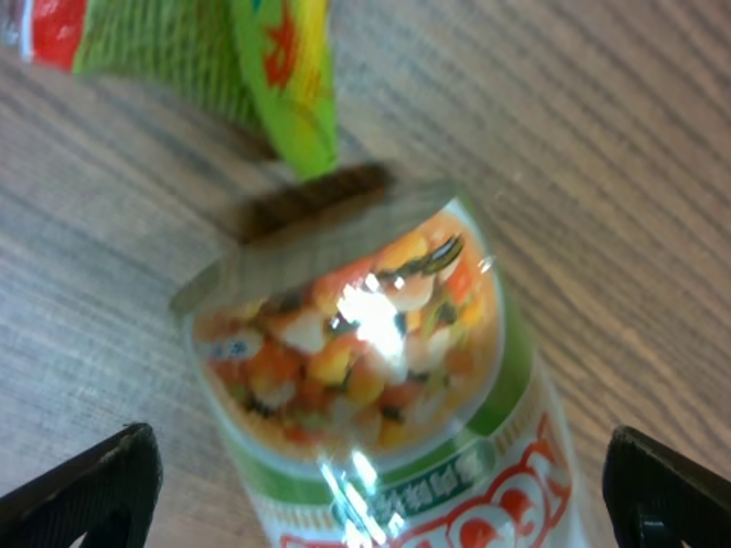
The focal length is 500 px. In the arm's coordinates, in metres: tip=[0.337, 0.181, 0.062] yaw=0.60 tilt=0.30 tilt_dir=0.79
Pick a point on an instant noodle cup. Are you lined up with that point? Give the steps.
Instant noodle cup: pixel (372, 370)
Going straight down, the gripper lands at: (376, 449)
Gap right in the picture ≈ 0.001 m
Gap up in the picture ≈ 0.015 m
Picture right, in the arm's axes = (cos(yaw), sin(yaw)) = (cos(0.60), sin(0.60)) = (0.825, 0.565)
Picture up, in the arm's axes = (-sin(yaw), cos(yaw)) = (-0.565, 0.825)
Move = gap right × picture right + gap up × picture up = 0.001 × (0.825, 0.565) + 0.015 × (-0.565, 0.825) = (-0.008, 0.013) m
Target = tip + move = (0.337, 0.181) + (-0.008, 0.013) = (0.329, 0.194) m
Length of the move = √((-0.008)² + 0.013²) = 0.015 m
Lined up (within 0.02 m)? 0.015 < 0.02, so yes
